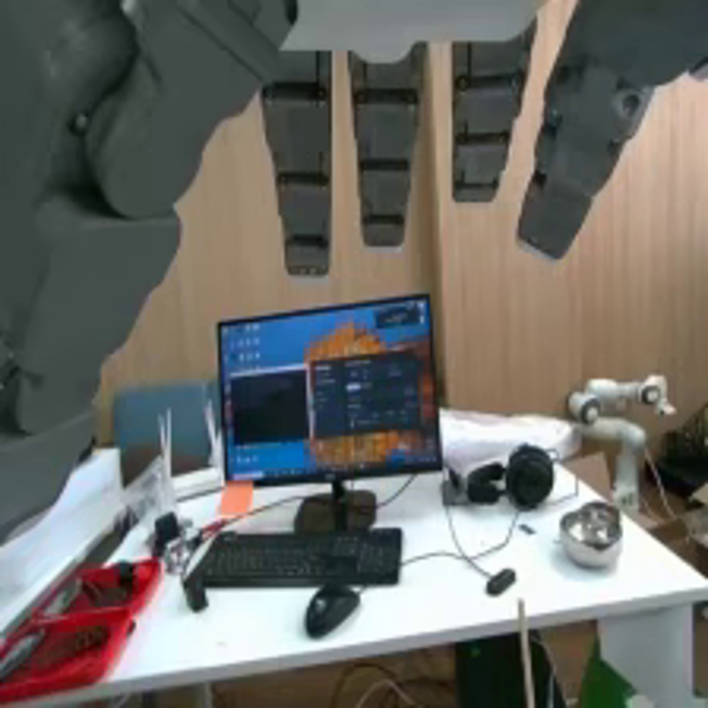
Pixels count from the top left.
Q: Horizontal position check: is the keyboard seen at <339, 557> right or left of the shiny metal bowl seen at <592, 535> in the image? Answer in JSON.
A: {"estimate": "left"}
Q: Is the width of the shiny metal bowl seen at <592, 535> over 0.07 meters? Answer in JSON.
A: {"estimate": true}
